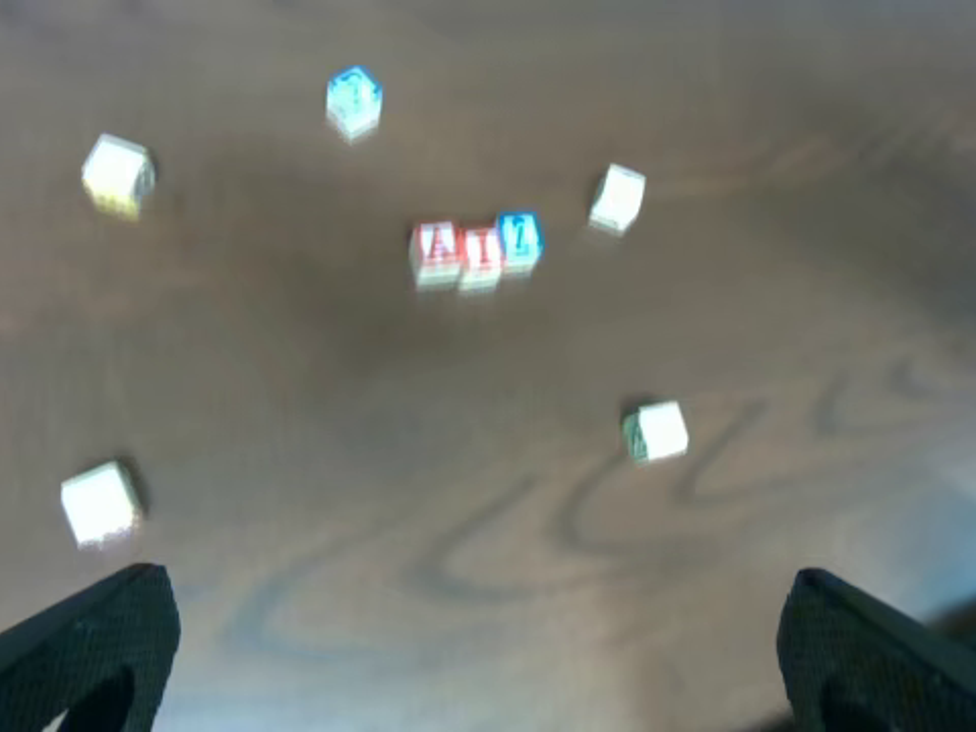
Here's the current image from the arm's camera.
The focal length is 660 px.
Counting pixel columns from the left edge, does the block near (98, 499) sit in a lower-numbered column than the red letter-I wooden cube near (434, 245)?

yes

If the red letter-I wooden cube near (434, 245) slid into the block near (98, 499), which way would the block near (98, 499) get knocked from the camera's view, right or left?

left

